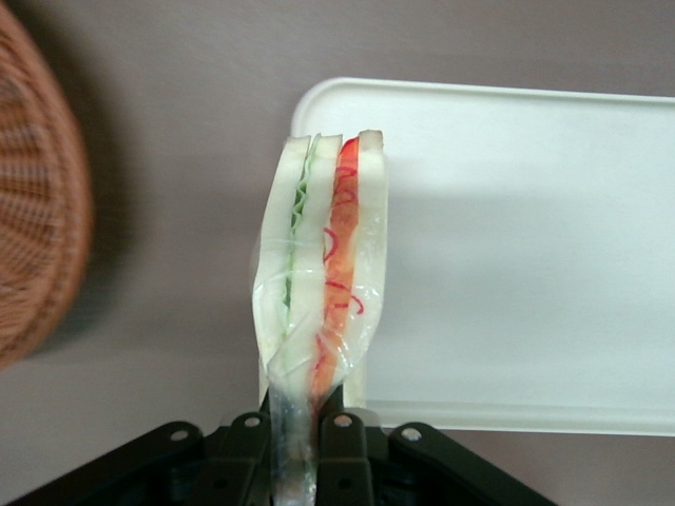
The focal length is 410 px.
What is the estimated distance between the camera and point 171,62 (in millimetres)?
261

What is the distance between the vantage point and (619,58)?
26.3cm

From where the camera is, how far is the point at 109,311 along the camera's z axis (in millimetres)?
315

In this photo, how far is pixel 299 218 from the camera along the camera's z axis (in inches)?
6.54

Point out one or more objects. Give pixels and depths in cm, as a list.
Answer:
- sandwich (320, 274): 15.2 cm

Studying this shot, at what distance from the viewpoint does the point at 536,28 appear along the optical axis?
0.26 metres

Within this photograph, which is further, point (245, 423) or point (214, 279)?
point (214, 279)

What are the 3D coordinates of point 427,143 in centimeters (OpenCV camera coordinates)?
(5.9, -7.8, 27.7)

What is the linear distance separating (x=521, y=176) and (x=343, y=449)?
0.804 ft

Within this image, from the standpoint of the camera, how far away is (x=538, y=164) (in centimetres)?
28.2

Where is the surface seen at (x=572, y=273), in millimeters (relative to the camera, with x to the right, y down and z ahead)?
(175, 11, 308)

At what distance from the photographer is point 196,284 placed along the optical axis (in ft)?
1.02

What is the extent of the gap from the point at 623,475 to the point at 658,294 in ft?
0.59

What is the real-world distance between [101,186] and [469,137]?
0.26 m

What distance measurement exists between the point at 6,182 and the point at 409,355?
311mm

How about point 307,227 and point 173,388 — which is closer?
point 307,227

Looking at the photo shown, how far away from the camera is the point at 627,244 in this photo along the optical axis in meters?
0.30

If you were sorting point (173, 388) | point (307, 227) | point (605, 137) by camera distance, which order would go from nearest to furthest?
point (307, 227) < point (605, 137) < point (173, 388)
